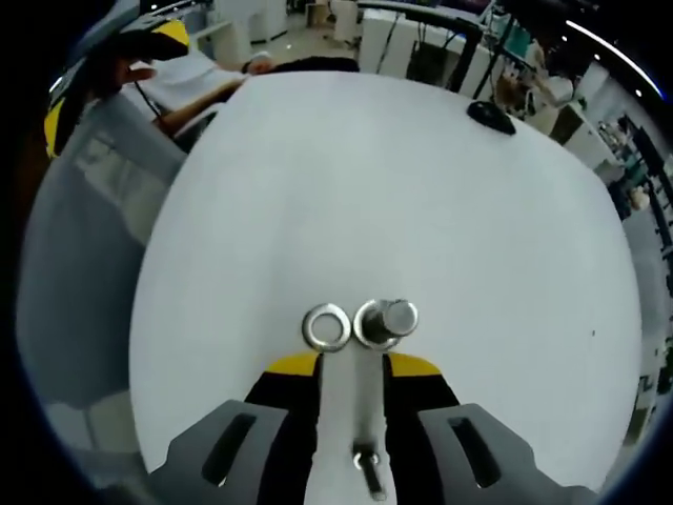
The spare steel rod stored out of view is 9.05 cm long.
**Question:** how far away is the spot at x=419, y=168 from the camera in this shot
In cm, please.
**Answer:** 22.0 cm.

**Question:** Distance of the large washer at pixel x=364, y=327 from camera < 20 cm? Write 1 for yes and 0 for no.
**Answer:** 1

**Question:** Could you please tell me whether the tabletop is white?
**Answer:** Yes, the tabletop is white.

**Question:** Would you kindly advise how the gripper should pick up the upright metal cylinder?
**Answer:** Please close the jaws gently around its sides and lift it straight up so that it doesn't tip over.

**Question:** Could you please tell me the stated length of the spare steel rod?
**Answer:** The spare steel rod is stated to be 9.05 cm long.

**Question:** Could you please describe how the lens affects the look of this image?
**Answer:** Strong fisheye distortion with dark corners

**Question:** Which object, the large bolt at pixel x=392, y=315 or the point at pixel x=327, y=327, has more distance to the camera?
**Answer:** Farther: the point at pixel x=327, y=327

